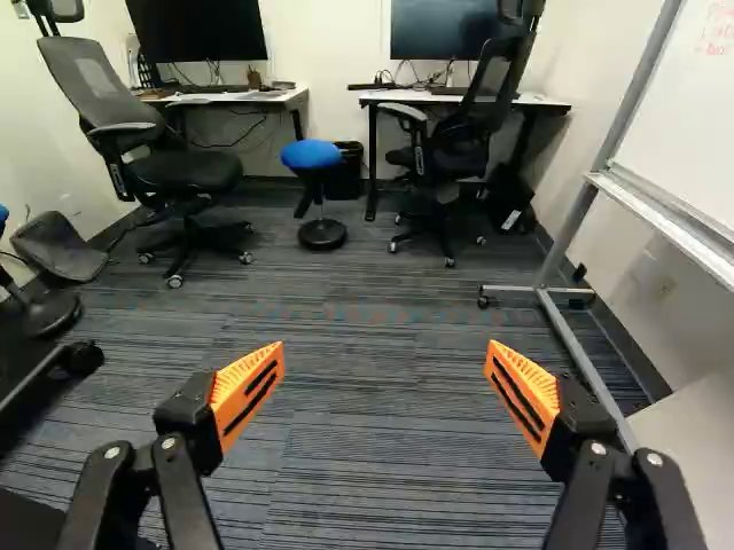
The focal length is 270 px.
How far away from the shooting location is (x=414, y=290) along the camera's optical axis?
1.486 m

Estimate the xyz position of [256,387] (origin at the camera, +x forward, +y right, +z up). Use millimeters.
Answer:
(158, -70, -59)

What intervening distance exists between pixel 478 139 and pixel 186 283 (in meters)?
1.711

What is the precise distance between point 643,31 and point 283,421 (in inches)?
84.16

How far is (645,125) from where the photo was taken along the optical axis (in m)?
0.790

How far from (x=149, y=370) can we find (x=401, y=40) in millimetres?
2237

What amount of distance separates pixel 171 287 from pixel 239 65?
164.3 centimetres

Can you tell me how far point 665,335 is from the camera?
0.978 metres

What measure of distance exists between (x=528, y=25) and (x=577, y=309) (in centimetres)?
127.3

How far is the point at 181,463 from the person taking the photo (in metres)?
0.097

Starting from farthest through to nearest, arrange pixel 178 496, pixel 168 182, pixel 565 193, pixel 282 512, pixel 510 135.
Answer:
pixel 510 135 → pixel 565 193 → pixel 168 182 → pixel 282 512 → pixel 178 496

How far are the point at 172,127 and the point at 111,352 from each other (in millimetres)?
1218

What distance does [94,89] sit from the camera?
44.44 inches

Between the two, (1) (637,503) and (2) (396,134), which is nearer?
(1) (637,503)

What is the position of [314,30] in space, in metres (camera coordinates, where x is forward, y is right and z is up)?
(1.827, -0.419, 1.736)

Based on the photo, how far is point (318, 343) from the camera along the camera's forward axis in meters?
1.219

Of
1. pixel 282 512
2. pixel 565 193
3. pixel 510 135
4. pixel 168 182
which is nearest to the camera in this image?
pixel 282 512

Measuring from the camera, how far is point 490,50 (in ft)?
3.360

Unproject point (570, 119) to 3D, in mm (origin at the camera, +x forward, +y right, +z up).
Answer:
(1580, 1135, 978)

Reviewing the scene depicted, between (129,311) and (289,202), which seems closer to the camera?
(129,311)

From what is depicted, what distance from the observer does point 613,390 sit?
41.62 inches

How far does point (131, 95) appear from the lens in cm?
129.3

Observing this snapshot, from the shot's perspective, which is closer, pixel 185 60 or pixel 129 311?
pixel 129 311
